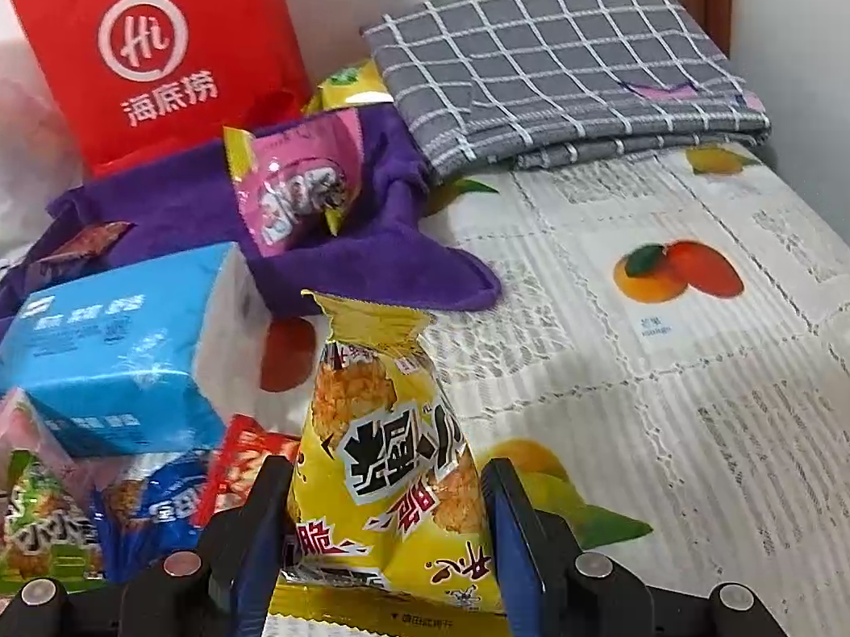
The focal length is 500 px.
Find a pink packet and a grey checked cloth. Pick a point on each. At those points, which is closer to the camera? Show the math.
Pink packet: at (295, 174), depth ~ 28.4 cm
Grey checked cloth: at (546, 72), depth ~ 36.9 cm
Compare the depths: 28.4 < 36.9
Closer to the camera: pink packet
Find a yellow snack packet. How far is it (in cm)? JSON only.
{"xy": [385, 498], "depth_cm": 9.0}
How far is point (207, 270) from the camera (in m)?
0.222
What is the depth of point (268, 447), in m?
0.190
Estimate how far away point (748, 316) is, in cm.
21.2
